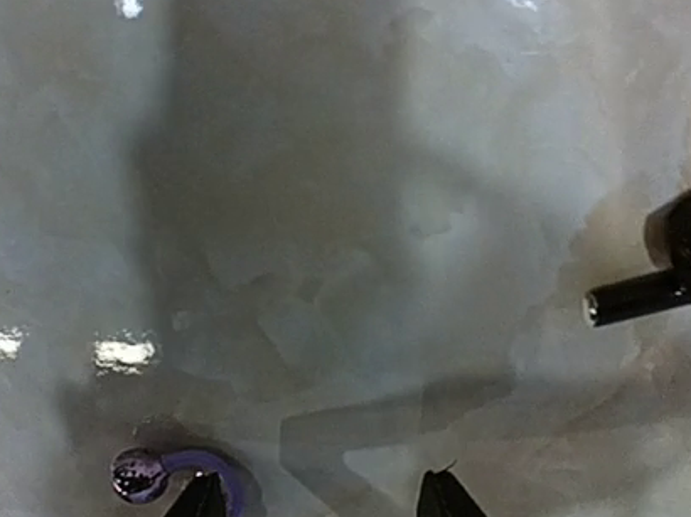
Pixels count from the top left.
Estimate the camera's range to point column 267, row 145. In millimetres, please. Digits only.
89

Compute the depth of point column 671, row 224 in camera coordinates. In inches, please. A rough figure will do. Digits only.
3

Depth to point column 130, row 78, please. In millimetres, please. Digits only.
87

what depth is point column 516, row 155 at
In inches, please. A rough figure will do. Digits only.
3

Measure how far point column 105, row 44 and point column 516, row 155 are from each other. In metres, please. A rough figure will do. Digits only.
0.07

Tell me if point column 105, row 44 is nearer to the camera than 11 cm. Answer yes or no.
yes

